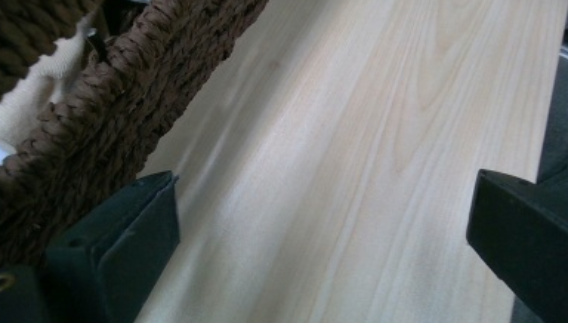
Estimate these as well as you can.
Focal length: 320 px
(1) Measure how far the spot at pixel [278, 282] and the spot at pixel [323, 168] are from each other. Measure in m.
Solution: 0.054m
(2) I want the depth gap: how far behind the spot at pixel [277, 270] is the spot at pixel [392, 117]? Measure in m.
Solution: 0.031m
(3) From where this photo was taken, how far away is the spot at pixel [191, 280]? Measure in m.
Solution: 0.129m
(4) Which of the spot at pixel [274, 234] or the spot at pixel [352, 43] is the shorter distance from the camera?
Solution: The spot at pixel [274, 234]
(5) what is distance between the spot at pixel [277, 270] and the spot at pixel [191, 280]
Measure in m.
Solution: 0.035m
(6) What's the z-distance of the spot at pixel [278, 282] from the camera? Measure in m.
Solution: 0.133m
